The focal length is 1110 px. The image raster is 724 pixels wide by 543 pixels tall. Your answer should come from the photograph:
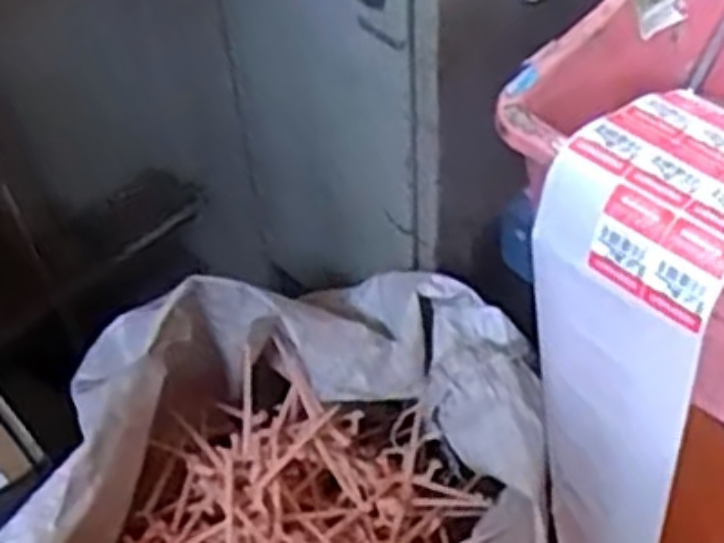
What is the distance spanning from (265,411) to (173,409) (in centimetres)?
8.4

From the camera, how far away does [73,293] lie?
0.961m

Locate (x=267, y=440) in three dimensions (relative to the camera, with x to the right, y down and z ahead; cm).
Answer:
(-7.3, 13.1, 86.5)

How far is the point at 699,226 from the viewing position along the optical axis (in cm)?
43.6

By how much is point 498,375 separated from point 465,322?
0.049 metres

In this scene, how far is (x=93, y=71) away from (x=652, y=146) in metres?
0.503

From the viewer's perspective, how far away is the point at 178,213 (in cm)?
96.2

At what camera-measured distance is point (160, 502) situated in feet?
2.825

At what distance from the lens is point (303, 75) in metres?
0.821

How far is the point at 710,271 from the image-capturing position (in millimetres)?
432

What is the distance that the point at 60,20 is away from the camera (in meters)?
0.789

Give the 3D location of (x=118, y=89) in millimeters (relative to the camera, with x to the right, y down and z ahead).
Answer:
(-185, -138, 862)

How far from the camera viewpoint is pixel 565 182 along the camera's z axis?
46.9 centimetres

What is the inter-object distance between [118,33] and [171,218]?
19.8cm

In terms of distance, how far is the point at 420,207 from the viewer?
0.784 metres

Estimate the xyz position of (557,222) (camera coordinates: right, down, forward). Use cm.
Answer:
(8.5, -2.1, 47.8)
